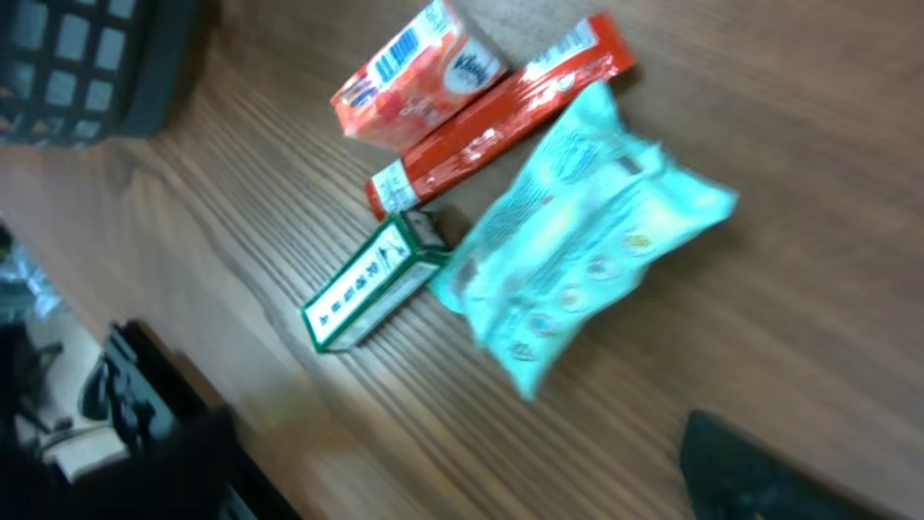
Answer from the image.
Q: Where the red packet at x=588, y=57 currently is, that's where the green box at x=402, y=254 should go; what's the move in the camera's left/right, up/down and forward/back directions?
[A] right by 8.8 cm, up by 9.0 cm, back by 2.7 cm
[B] left by 8.8 cm, down by 9.0 cm, back by 2.7 cm
[C] right by 8.8 cm, down by 9.0 cm, back by 2.7 cm
[D] left by 8.8 cm, up by 9.0 cm, back by 2.7 cm
A: A
Q: For the pale green packet at x=601, y=207 to end up at the green box at x=402, y=254, does it shift right or left?
[A] left
[B] right
A: A
Q: Is the red packet at x=588, y=57 narrow enough to be grasped by fingers that can open only to 6 cm?
[A] No
[B] Yes
A: B
Q: Looking at the gripper camera image, is the green box at x=402, y=254 wider than 5.2 cm?
[A] No
[B] Yes
A: A
